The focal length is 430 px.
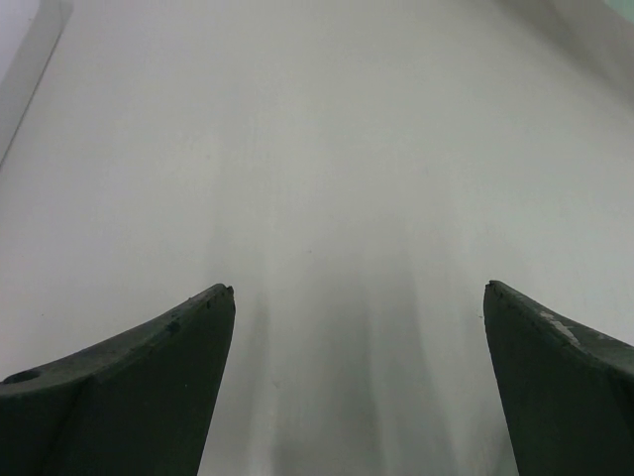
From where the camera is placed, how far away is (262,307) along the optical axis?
196 mm

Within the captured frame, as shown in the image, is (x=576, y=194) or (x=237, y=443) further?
(x=576, y=194)

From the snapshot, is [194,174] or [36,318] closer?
[36,318]

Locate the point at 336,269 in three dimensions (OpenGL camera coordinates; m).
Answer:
(0.010, -0.015, -0.203)

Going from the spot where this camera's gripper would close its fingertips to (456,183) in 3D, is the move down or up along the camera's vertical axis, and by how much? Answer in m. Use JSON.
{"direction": "up", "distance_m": 0.048}

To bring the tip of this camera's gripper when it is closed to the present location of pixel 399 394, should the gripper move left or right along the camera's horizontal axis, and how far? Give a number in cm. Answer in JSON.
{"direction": "right", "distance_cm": 2.0}

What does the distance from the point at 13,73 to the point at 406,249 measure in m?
0.233

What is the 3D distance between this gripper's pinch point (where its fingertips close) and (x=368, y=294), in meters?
0.049

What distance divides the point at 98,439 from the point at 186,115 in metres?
0.203

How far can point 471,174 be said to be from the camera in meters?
0.225

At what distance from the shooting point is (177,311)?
0.394ft

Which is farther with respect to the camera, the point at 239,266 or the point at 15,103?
the point at 15,103

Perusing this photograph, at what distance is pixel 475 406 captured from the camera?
6.77 inches

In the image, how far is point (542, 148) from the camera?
23.1 centimetres

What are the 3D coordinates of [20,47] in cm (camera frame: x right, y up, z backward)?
(-16.4, 10.6, -25.7)

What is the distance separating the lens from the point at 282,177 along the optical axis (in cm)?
22.7

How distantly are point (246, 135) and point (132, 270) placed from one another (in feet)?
0.299

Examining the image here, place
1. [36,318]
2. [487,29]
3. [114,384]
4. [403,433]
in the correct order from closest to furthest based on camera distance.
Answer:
[114,384], [403,433], [36,318], [487,29]

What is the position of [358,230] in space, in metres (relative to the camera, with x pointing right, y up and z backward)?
(0.021, 0.004, -0.211)

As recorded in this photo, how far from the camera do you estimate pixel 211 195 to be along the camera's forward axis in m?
0.224

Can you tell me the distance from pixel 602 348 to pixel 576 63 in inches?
9.82

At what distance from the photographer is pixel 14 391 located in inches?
2.68

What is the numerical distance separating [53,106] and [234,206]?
124 mm

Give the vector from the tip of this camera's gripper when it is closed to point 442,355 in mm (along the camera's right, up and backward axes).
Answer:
(40, -32, -34)

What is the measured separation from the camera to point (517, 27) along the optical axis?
0.909ft

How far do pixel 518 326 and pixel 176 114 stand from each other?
213mm

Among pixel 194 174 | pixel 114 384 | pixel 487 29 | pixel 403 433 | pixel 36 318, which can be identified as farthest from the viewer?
pixel 487 29
